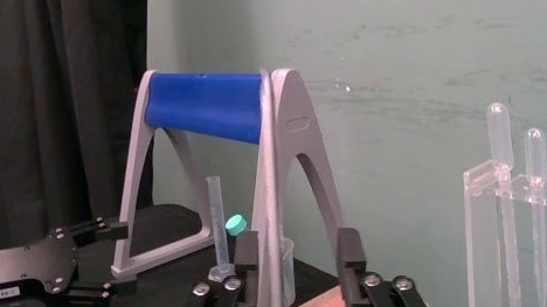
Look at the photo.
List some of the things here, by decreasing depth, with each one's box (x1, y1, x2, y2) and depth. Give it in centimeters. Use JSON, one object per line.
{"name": "plastic pipette", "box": [207, 176, 234, 281], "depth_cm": 60.7}
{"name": "teal cap", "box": [226, 214, 248, 236], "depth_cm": 50.3}

